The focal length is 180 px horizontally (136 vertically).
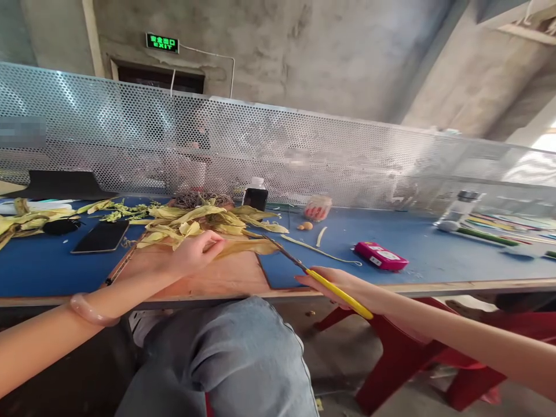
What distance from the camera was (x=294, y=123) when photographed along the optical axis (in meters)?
0.744

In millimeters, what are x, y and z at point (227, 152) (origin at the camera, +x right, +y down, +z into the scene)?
(-203, -302, 723)

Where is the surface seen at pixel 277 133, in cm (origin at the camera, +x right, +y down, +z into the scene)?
(-0.7, -38.7, 74.2)

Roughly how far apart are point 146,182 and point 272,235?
59.0 cm

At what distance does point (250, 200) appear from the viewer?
1259mm

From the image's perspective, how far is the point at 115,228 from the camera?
1.247 ft

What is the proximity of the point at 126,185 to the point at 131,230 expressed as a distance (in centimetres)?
40.3

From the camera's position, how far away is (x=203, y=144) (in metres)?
0.678

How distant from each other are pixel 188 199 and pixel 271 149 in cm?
43.2

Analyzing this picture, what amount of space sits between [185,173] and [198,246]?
57.4 centimetres

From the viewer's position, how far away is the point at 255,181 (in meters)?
0.627

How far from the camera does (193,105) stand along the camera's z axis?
608mm

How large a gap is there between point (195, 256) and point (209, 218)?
1.068 feet

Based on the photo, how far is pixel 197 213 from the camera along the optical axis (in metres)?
0.485

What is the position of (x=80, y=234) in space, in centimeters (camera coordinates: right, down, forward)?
(-44.6, 7.8, 33.0)

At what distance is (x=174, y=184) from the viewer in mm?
713

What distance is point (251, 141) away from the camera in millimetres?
732

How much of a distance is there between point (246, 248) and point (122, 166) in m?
0.691
